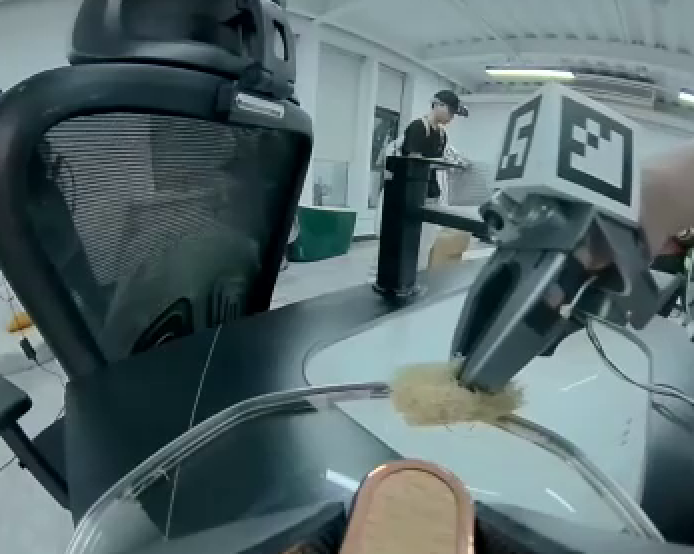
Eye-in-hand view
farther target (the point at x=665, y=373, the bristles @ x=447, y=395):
The point at x=665, y=373.
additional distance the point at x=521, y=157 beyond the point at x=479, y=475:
0.022 meters.
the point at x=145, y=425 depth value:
0.190 meters.
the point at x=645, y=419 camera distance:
0.173 meters.
